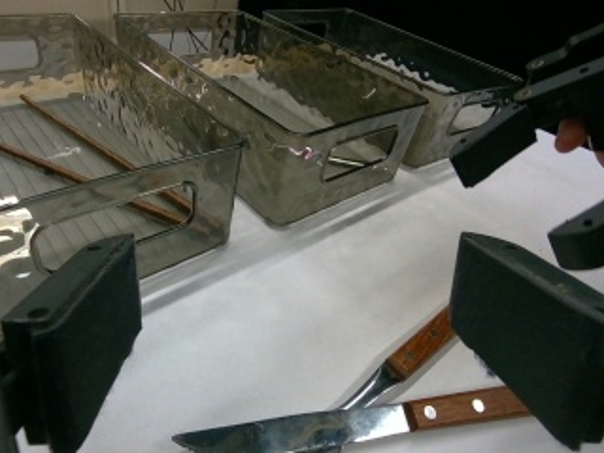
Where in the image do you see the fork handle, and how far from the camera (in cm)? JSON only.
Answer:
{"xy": [423, 342], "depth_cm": 22.8}

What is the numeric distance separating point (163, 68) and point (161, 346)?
23.4 cm

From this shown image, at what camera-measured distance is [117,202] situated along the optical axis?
0.187 m

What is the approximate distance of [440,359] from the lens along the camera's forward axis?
23.7 centimetres

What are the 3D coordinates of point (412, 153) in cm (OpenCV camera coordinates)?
(10.3, -6.8, 39.6)

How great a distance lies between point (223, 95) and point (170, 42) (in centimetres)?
19.7

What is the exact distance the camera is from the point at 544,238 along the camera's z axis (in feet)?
1.186

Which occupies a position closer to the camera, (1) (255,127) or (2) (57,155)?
(1) (255,127)

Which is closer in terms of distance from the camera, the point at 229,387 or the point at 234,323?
the point at 229,387

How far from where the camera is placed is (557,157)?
1.663ft

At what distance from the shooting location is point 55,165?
28.4cm

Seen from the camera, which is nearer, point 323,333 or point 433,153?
point 323,333

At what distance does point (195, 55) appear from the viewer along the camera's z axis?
17.88 inches

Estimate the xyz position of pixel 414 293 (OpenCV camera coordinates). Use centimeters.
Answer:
(7.2, 4.4, 27.5)

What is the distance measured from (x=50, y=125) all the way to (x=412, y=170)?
334mm

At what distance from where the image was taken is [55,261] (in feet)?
0.741

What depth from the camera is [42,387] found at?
0.194ft

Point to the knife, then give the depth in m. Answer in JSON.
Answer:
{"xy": [289, 431], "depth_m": 0.177}

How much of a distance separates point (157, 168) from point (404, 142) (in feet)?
0.736
